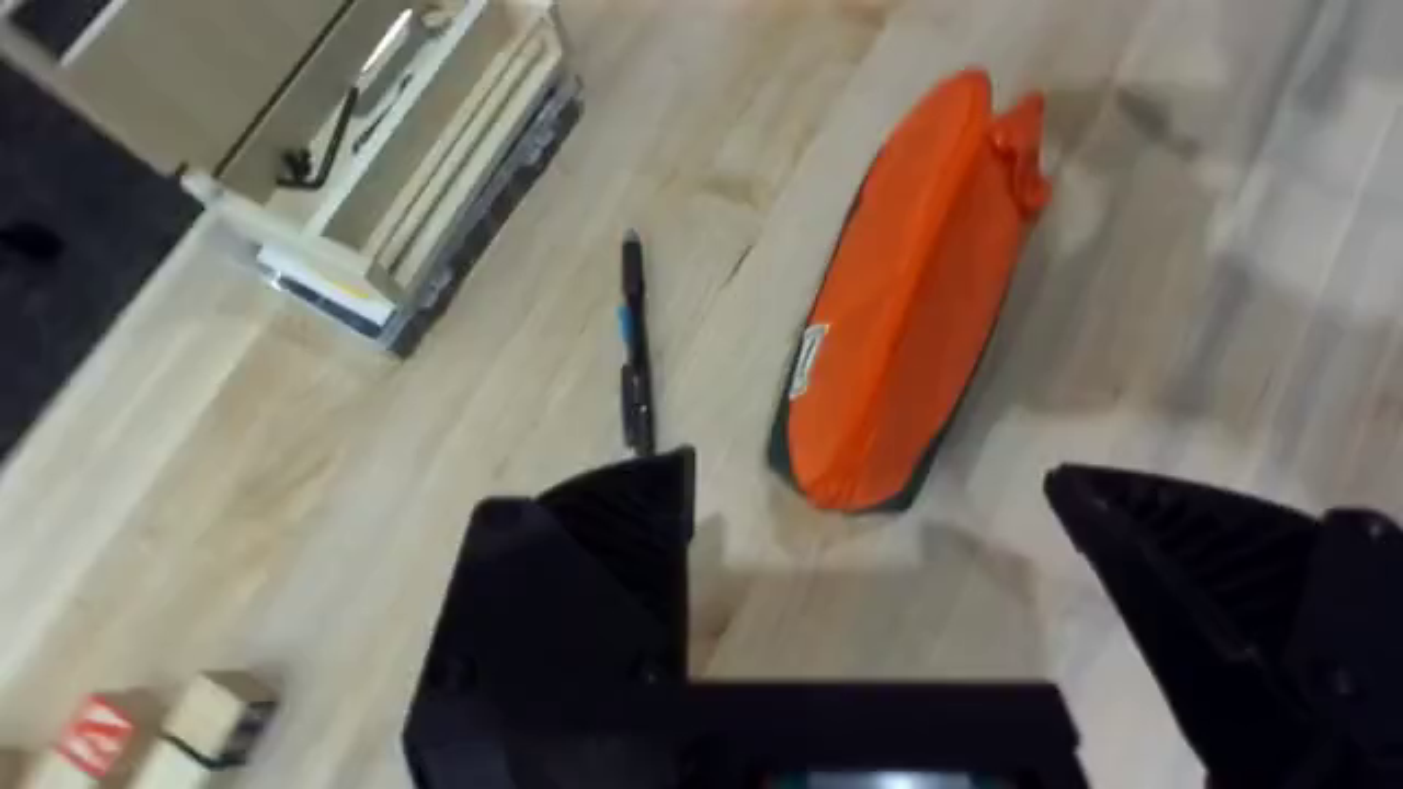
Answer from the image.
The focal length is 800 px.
<question>Quick one: is the bag under 3.6 cm wide? True or false?</question>
<answer>false</answer>
<question>Given the pen and the bag, return the one farther from the camera.</question>
<answer>the pen</answer>
<question>How far apart are the pen @ [636, 340] and the bag @ [910, 296] in real space, point to point?</question>
<answer>16 cm</answer>
<question>Please, the length of the bag?</question>
<answer>19 cm</answer>
